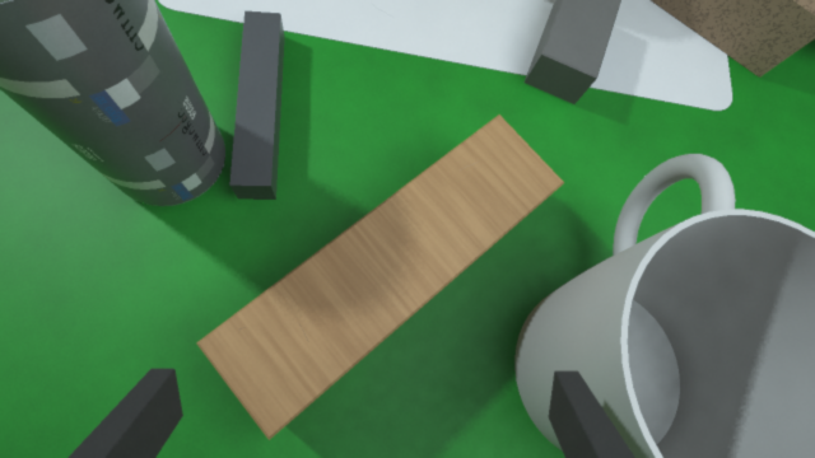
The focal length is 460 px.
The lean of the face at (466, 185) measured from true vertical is 90 degrees.
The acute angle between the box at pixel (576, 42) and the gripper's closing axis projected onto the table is 68 degrees.
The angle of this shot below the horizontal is 71 degrees.
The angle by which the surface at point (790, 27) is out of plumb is 0 degrees.
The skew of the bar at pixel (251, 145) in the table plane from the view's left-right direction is 88 degrees.
